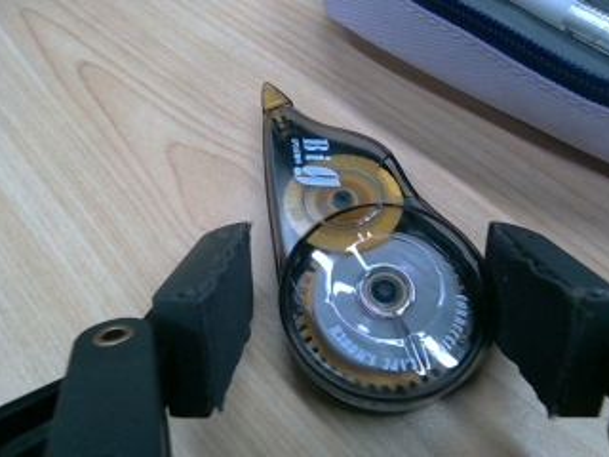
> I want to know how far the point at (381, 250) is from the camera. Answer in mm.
approximately 85 mm
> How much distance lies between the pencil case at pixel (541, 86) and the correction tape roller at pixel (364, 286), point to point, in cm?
approximately 7.0 cm
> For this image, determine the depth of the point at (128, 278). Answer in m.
approximately 0.114 m
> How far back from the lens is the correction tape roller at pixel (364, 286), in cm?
approximately 8.2 cm
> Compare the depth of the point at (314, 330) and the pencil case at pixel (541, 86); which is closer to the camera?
the point at (314, 330)
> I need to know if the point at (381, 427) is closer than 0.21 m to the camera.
yes
